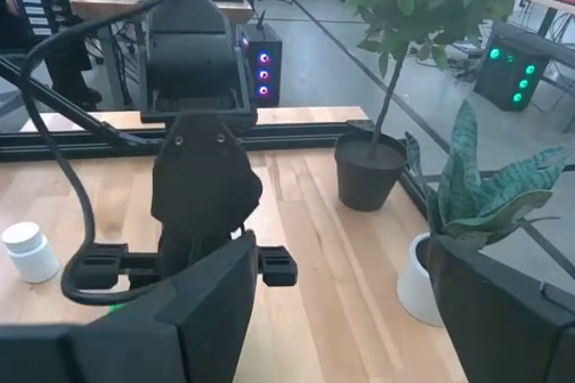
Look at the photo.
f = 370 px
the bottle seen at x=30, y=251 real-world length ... 0.077m.
